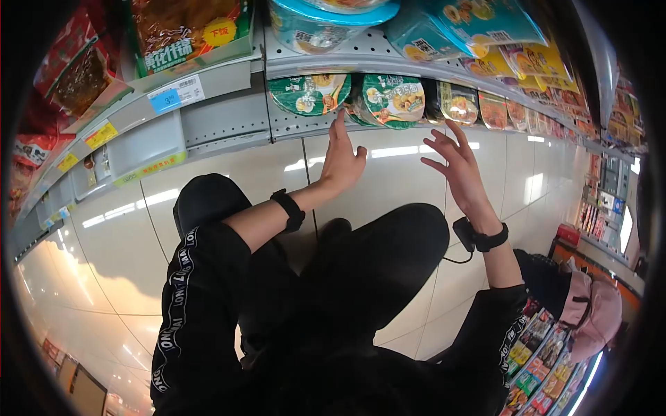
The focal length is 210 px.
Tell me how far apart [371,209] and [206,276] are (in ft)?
2.252

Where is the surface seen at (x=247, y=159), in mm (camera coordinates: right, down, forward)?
(-279, -163, 660)

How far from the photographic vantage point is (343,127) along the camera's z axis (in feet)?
1.244

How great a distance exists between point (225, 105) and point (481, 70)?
0.560m

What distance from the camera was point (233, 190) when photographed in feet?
1.065

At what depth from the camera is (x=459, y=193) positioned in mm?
302

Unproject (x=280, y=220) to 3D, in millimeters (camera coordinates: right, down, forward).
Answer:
(-75, 20, 316)

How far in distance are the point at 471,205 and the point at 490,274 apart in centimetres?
14.6

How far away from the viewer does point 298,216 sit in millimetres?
334

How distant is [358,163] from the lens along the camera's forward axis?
1.210 ft

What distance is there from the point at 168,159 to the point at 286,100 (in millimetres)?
316

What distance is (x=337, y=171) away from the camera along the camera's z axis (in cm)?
35.5

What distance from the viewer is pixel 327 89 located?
303mm

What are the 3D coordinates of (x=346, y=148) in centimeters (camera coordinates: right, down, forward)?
(2.8, -10.6, 36.6)

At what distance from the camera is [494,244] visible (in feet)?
0.910

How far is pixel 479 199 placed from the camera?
10.36 inches

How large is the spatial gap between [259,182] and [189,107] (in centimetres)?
39.1
